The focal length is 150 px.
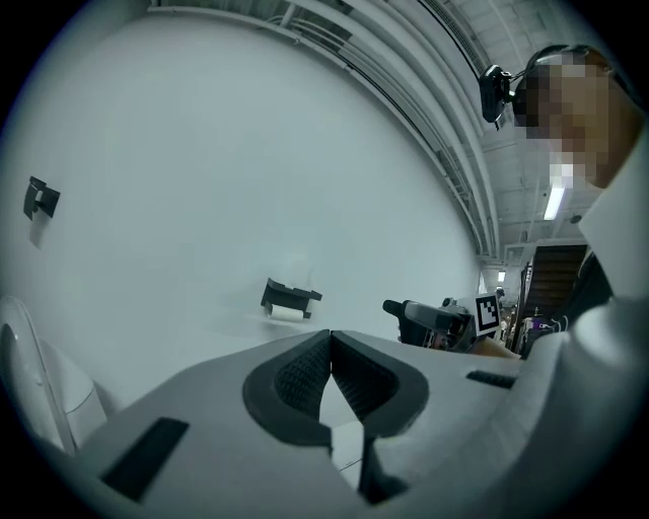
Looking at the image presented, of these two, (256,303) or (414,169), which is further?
(414,169)

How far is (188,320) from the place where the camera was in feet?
1.173

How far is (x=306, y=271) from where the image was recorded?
0.571m

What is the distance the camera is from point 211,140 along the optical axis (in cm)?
38.3

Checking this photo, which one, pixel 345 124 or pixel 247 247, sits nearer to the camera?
pixel 247 247

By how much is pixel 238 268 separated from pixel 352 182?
621mm

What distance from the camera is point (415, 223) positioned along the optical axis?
996mm

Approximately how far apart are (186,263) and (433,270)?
61.41 inches

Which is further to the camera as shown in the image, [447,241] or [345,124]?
[447,241]

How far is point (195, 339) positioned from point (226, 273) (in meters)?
0.243

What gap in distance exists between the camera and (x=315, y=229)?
1.948ft

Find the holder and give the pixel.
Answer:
(291, 296)

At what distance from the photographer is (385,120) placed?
2.965 feet

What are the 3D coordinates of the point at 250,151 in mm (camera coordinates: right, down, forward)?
(-273, -390, 460)

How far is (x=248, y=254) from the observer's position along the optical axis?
0.467m

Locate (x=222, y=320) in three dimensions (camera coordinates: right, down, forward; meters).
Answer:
(-0.330, 0.201, 0.415)

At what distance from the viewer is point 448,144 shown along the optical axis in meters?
1.004

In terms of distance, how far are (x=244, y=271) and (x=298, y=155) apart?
19.55 inches
